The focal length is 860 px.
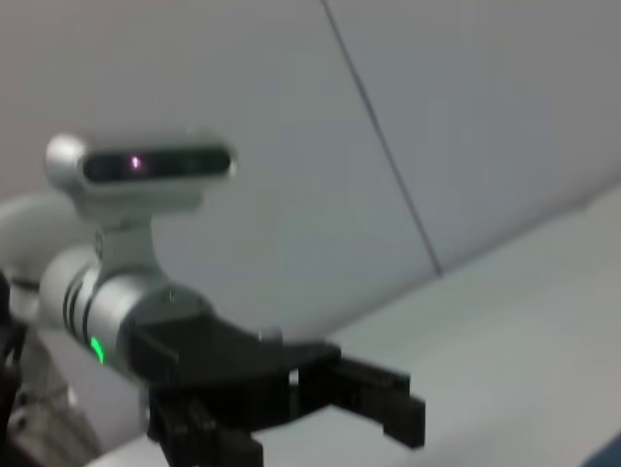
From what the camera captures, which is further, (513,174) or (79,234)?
(513,174)

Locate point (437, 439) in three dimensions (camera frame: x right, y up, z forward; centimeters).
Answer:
(8.7, -14.0, 59.0)

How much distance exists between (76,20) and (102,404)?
37.2cm

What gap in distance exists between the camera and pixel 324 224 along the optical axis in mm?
899

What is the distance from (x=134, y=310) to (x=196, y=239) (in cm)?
40.2

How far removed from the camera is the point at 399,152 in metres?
0.910

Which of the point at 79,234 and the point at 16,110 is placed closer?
the point at 79,234

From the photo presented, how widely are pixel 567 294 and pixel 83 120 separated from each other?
46.1 centimetres

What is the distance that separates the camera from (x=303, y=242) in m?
0.895

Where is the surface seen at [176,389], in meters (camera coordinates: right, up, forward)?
(-0.062, -0.072, 0.397)

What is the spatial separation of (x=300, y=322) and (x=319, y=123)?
0.680 feet

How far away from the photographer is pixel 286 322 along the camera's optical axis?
90.2 centimetres

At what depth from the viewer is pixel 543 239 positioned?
0.891m

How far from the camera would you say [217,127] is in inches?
33.38

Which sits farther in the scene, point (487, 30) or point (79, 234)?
point (487, 30)

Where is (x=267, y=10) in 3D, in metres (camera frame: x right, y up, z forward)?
(-0.042, 0.215, 0.843)

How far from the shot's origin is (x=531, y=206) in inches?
37.58

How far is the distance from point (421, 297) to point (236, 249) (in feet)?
0.641

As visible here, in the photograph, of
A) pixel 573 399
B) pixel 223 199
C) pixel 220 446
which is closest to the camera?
pixel 220 446

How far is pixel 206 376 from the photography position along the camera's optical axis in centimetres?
39.9

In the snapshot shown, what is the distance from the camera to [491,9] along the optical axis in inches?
35.60

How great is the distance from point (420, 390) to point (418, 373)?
3.3 cm

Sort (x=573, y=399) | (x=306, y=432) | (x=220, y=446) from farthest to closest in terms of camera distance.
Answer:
(x=306, y=432)
(x=573, y=399)
(x=220, y=446)
